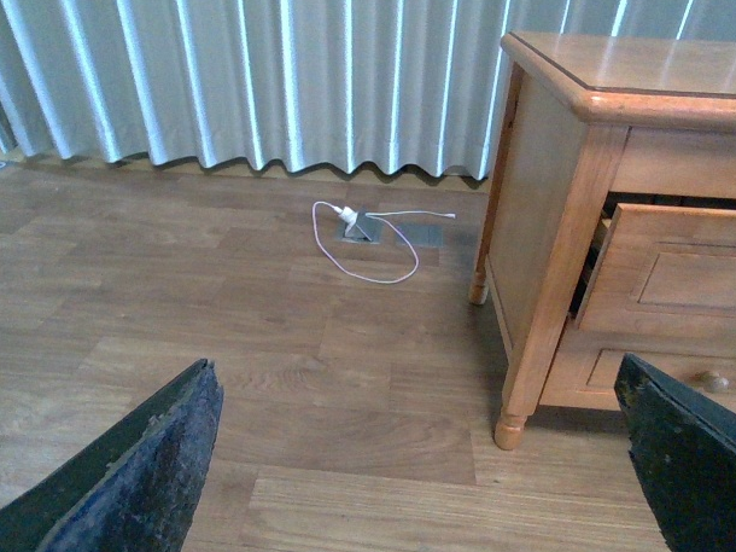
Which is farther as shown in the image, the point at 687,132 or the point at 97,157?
the point at 97,157

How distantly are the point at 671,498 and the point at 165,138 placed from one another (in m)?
1.650

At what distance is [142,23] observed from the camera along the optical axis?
4.313 ft

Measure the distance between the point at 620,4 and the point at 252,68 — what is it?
3.218ft

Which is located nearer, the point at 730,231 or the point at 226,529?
the point at 730,231

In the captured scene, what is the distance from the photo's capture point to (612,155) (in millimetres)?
434

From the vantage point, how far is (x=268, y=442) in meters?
0.707

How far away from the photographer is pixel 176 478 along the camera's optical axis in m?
0.081

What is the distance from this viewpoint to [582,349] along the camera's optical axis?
567 millimetres

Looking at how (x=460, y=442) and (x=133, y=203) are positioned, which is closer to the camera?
(x=460, y=442)

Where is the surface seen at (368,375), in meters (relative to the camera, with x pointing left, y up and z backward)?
(-0.001, -0.172, -0.838)

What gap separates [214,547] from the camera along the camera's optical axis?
573mm

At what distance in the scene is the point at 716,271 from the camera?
1.619 feet

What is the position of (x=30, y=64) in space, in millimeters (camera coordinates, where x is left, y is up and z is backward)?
(951, 595, -1348)

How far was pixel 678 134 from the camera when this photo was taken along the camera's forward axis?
1.373 ft

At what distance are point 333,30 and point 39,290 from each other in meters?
0.974

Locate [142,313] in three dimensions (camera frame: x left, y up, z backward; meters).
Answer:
(0.449, -0.075, -0.953)

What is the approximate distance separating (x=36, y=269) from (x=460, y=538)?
3.383 feet

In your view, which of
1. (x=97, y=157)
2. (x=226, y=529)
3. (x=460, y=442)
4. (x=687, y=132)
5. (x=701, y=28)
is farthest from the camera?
(x=97, y=157)

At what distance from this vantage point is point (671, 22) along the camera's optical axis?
1226 mm

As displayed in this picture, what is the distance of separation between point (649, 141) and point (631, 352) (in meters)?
0.255

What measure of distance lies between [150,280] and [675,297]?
3.164ft

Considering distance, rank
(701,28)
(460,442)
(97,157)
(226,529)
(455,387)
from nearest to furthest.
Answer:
1. (226,529)
2. (460,442)
3. (455,387)
4. (701,28)
5. (97,157)
